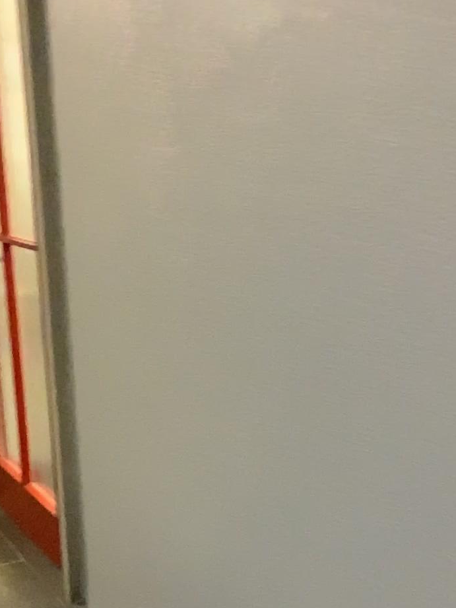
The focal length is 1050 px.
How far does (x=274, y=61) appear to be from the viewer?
181 cm

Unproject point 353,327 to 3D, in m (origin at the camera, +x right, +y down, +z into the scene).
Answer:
(0.20, 0.04, 1.68)

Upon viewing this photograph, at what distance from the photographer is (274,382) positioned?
193 centimetres

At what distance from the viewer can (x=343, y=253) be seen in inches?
66.4

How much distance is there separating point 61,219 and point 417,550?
5.23ft

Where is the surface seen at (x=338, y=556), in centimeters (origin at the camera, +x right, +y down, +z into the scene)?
(19, 43, 179)

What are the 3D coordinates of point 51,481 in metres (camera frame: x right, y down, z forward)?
(-0.56, 0.57, 3.30)

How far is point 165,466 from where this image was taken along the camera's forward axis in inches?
95.4

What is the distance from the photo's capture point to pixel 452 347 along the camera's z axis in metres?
1.47

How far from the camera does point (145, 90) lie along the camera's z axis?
7.55ft

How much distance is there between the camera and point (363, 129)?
5.26 ft

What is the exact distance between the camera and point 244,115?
1921 mm

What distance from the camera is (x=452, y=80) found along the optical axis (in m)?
1.42
